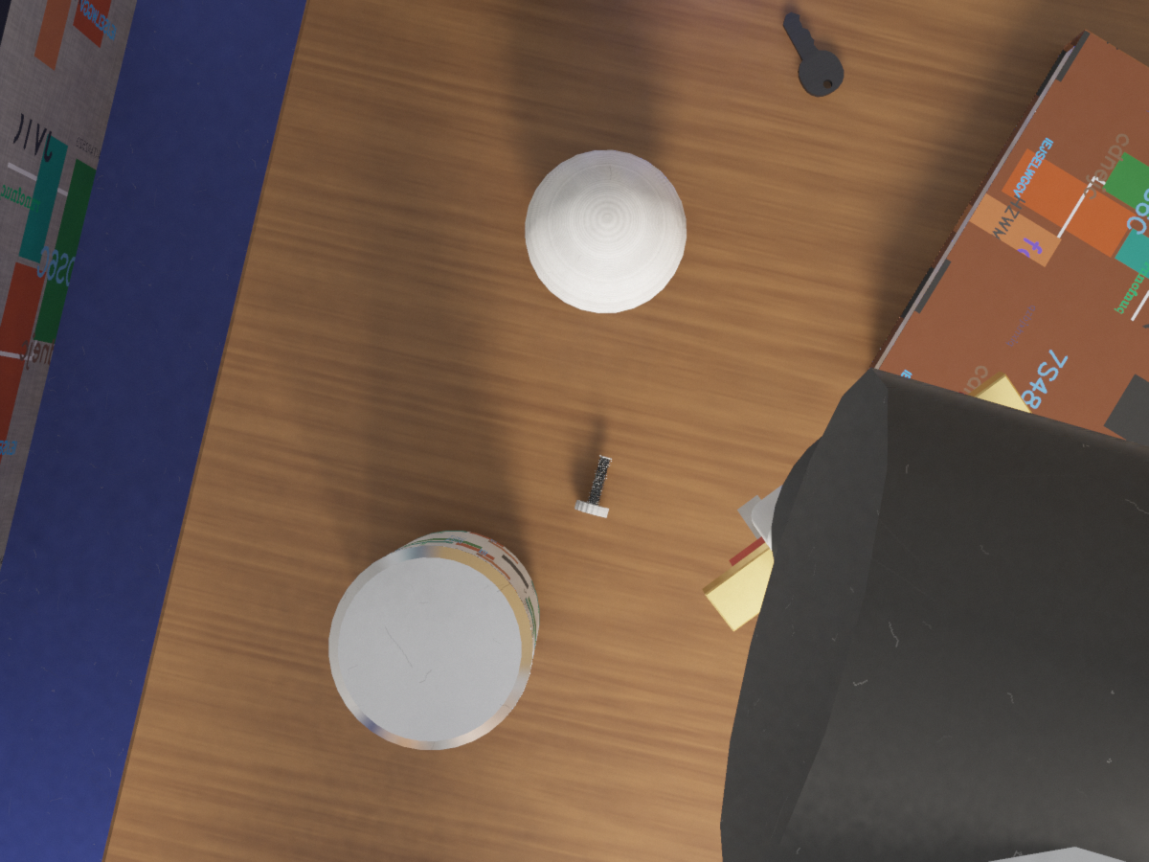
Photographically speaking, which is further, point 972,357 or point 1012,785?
point 972,357

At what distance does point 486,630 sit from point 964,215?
0.931 ft

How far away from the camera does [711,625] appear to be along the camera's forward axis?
2.079ft

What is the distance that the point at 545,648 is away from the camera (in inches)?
24.94

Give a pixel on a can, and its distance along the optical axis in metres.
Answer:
[436,640], 0.524 metres

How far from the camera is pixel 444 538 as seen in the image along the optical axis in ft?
1.870

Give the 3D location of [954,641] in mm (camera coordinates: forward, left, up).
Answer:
(236, -62, -34)

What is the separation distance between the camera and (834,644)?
0.815 feet

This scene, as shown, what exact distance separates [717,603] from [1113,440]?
17.8cm

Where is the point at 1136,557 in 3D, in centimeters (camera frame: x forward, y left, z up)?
(24.5, -9.4, -2.1)

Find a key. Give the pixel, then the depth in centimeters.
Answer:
(813,60), 63.4 centimeters

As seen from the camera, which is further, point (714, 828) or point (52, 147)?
point (52, 147)

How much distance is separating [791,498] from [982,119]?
313mm

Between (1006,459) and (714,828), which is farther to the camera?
(714,828)

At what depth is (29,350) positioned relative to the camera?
51.21 inches

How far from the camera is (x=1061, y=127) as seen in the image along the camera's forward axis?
1.999ft

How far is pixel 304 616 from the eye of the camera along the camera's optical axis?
634mm

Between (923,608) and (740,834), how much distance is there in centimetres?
7.3

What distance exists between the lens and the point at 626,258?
0.573 metres
